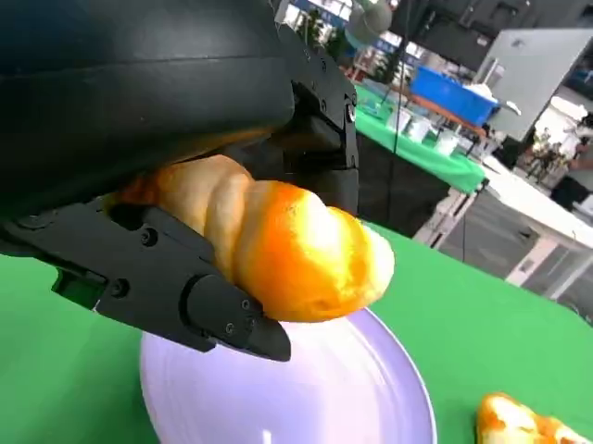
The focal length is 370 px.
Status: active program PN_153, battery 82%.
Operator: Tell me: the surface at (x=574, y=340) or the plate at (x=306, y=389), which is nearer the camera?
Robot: The plate at (x=306, y=389).
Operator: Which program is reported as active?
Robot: The active program is PN_153.
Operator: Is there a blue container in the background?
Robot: Yes, a blue container is on a table in the background.
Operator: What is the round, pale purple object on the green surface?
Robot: A plate
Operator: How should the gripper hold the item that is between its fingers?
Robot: It should use a gentle, steady grip so the bread-like item isn't squashed or dropped.
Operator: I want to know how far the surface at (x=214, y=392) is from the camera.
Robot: 8.4 in.
